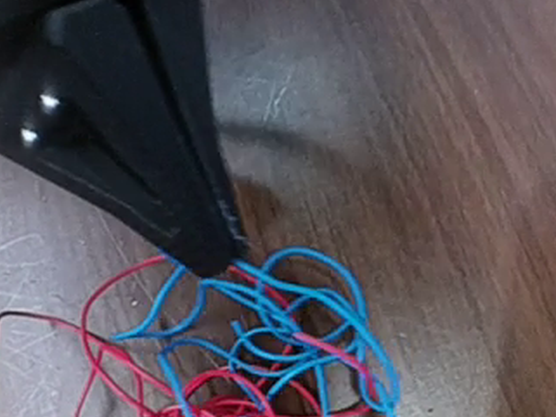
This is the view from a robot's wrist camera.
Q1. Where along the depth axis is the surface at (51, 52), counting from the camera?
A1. 12.0 cm

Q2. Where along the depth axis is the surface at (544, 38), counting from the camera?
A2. 25.6 cm

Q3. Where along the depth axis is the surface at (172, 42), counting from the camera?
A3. 14.0 cm

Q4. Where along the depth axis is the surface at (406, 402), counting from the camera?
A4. 21.3 cm

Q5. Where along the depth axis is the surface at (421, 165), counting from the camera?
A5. 24.2 cm

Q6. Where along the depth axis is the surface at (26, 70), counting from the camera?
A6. 12.9 cm

